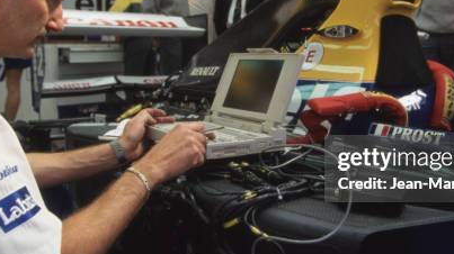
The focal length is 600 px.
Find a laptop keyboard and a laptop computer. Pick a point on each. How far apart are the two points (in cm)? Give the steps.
Laptop keyboard: at (216, 132), depth ≈ 154.5 cm
Laptop computer: at (248, 105), depth ≈ 160.1 cm
Offset in the image plane ≈ 10.5 cm
Depth offset = 160.1 − 154.5 = 5.6 cm
Straight-line distance = √(offset in the image plane² + depth offset²) = √(10.5² + 5.6²) = 11.9 cm
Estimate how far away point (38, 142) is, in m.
2.13
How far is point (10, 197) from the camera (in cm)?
103.1
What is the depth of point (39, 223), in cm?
105.0
